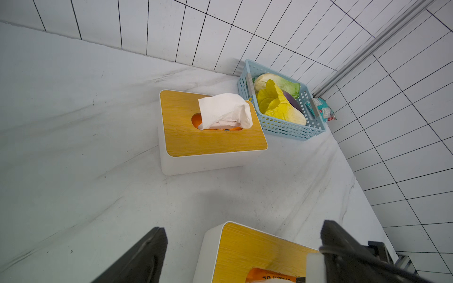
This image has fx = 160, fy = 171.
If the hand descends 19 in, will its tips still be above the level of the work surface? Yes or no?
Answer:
No.
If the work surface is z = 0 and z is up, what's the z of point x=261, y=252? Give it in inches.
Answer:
It's 3.7 in up.
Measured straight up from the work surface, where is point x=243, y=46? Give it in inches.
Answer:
It's 3.5 in up.
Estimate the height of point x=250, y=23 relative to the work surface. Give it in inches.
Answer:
It's 6.0 in up.
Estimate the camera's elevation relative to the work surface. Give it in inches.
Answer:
The camera is at 13.0 in.
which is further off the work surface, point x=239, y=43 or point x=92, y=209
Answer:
Point x=239, y=43 is higher.
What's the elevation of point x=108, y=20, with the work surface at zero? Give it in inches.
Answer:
Its height is 1.8 in.
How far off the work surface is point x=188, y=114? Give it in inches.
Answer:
Its height is 3.7 in.
